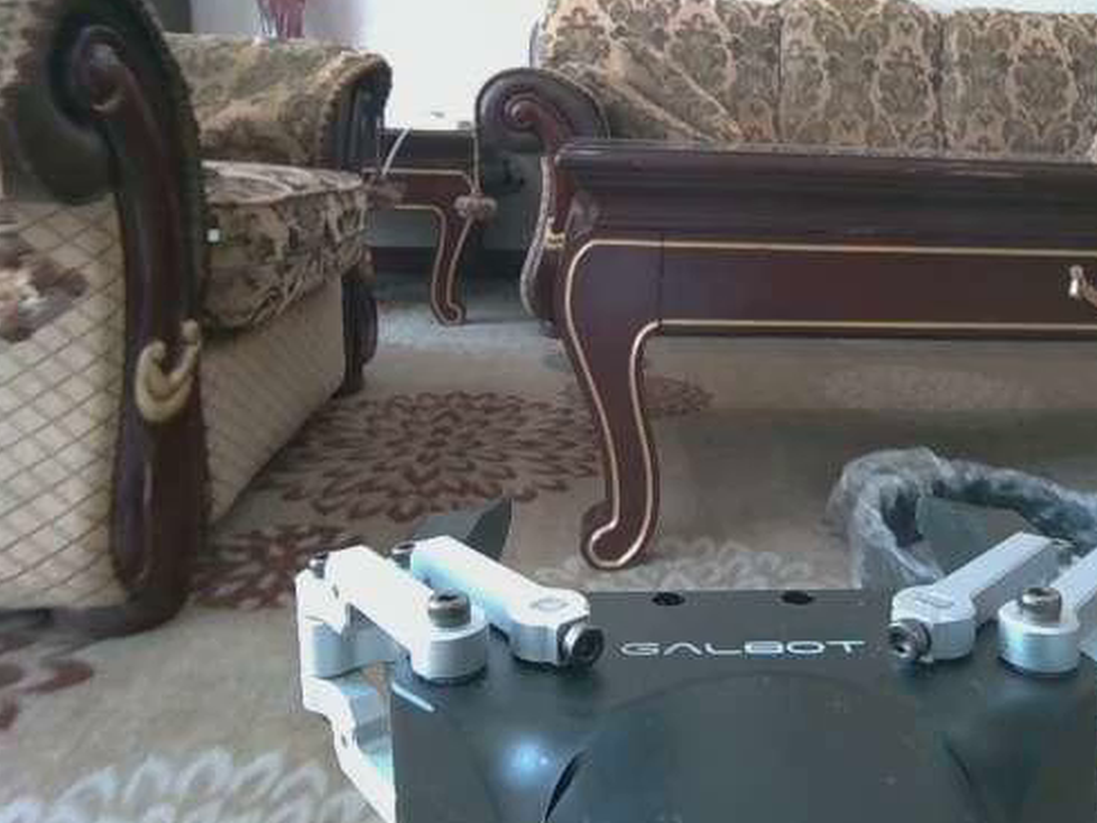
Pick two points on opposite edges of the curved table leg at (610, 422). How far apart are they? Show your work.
Actual span ≈ 40.6 cm
Opposite edges: (605, 242), (615, 567)
Span in pixels = √((615 - 605)² + (567 - 242)²) = 325 px
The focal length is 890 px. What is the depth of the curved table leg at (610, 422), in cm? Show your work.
Distance = focal length · actual span / span in pixels = 890 · 40.6 / 325 = 111.2 cm
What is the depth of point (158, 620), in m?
0.932
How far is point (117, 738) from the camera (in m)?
0.766
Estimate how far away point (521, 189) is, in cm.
285.6
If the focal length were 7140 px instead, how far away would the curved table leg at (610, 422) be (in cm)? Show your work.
Distance = focal length · actual span / span in pixels = 7140 · 40.6 / 325 = 892.0 cm
